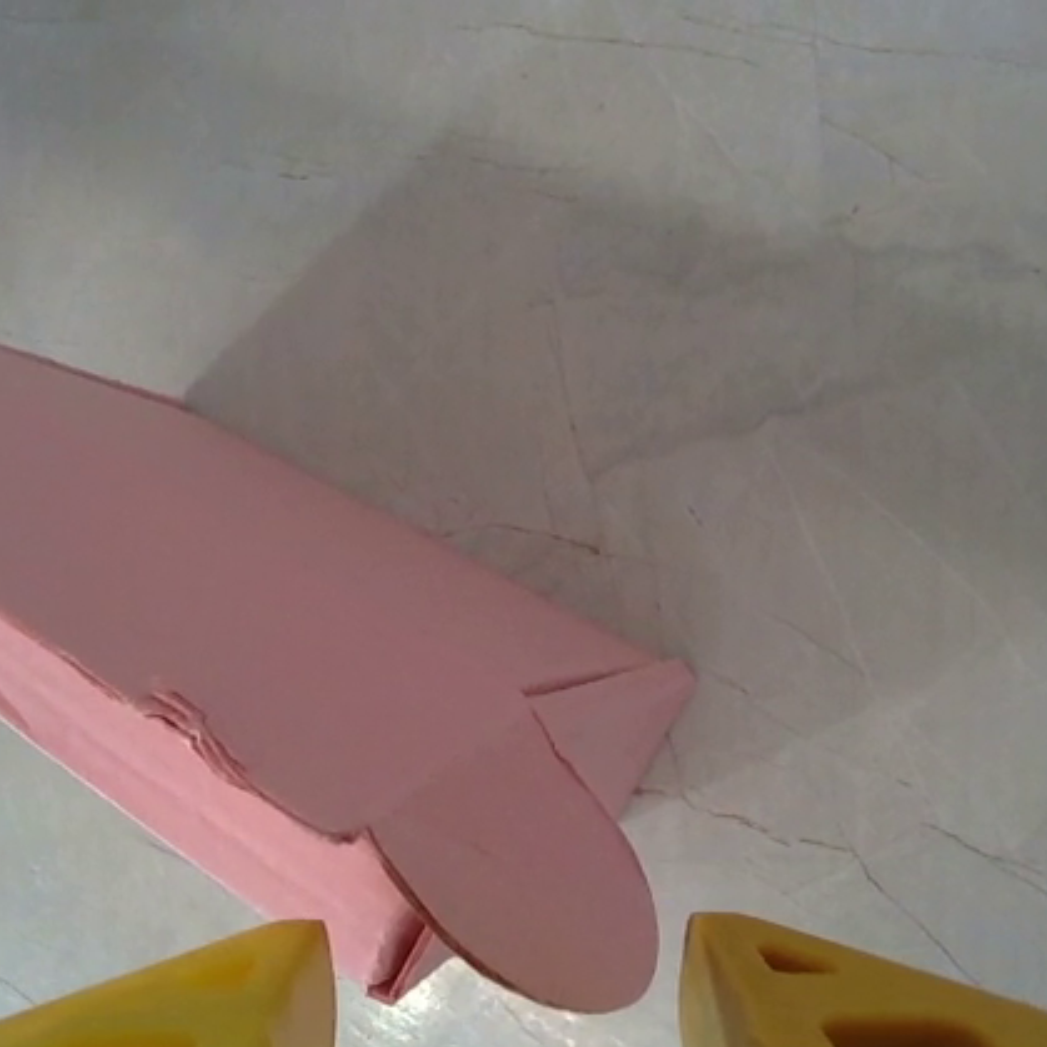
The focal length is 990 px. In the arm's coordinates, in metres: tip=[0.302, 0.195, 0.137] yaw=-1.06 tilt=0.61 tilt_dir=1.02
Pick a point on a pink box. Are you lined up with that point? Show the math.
Pink box: pixel (396, 748)
Where the gripper would land if lowered vertically: (503, 973)
Offset right in the image: about -0.012 m
Offset up in the image: about 0.021 m
Image right, in the arm's axes = (cos(yaw), sin(yaw)) = (cos(-1.06), sin(-1.06)) = (0.489, -0.872)
Image up, in the arm's axes = (-sin(yaw), cos(yaw)) = (0.872, 0.489)
Move = offset right * image right + offset up * image up = -0.012 * (0.489, -0.872) + 0.021 * (0.872, 0.489) = (0.012, 0.021) m
Target = tip + move = (0.302, 0.195) + (0.012, 0.021) = (0.314, 0.216) m
Distance to move = sqrt(0.012^2 + 0.021^2) = 0.024 m
Lined up (within 0.02 m)? 0.024 >= 0.02, so no
